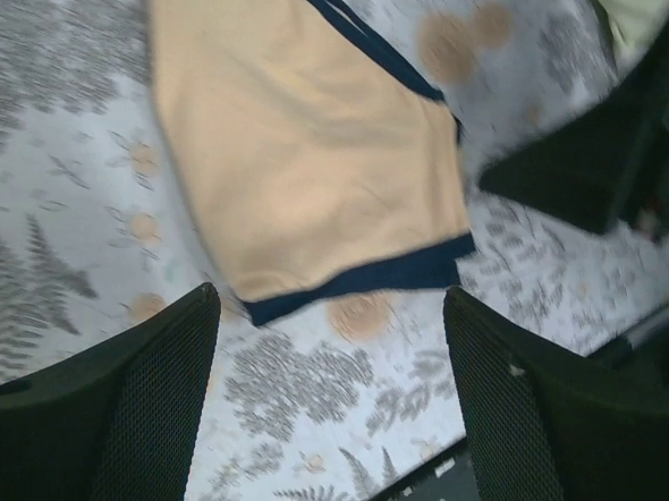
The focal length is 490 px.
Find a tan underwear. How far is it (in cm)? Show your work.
Location: (308, 126)
Opposite edges: (171, 146), (438, 91)
Size in pixels = √((438 − 171)² + (146 − 91)²) = 273 px
Actual size ≈ 16.1 cm
Distance = focal length × actual size / size in pixels = 490 × 16.1 / 273 = 28.9 cm
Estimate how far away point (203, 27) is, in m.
0.257
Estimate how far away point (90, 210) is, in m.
0.237
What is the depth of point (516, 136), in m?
0.330
